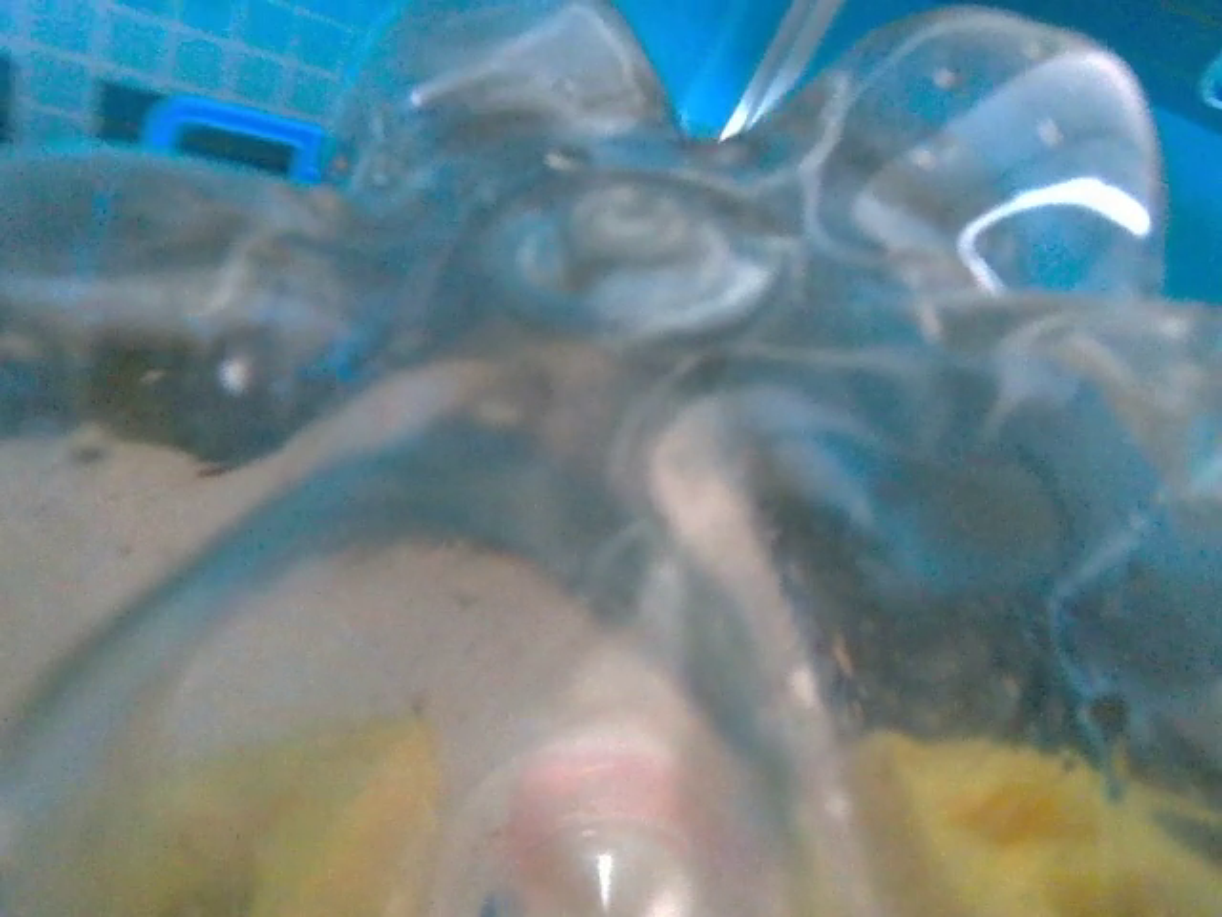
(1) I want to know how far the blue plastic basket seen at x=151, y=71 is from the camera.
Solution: The depth is 18.9 inches.
